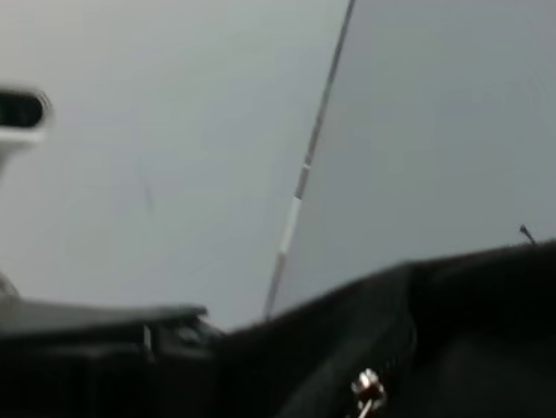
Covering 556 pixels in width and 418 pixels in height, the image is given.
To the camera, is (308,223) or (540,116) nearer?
(540,116)

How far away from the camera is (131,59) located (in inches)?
35.80

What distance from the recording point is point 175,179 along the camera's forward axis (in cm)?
93.4

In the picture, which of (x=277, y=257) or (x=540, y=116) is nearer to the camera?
(x=540, y=116)

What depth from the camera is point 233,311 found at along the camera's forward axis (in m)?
0.97

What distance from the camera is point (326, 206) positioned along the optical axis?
3.313 feet

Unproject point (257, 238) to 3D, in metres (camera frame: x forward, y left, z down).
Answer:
(0.988, 0.022, 0.032)

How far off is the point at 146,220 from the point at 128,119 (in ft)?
0.33

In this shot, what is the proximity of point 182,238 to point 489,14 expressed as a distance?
1.263 ft

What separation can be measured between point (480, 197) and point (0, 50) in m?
0.45

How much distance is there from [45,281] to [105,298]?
6.1 centimetres

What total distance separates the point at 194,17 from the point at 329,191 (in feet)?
0.79

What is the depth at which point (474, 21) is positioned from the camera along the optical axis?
91.8 cm

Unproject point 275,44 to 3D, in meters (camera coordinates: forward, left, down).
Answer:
(1.010, 0.003, -0.184)

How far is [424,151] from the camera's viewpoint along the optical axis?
91.0 centimetres

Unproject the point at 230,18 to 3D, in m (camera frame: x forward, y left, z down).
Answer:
(0.977, 0.051, -0.205)

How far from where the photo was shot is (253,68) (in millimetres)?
992

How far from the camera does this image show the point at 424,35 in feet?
3.20

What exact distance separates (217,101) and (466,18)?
0.903ft

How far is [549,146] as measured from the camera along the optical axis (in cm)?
77.8
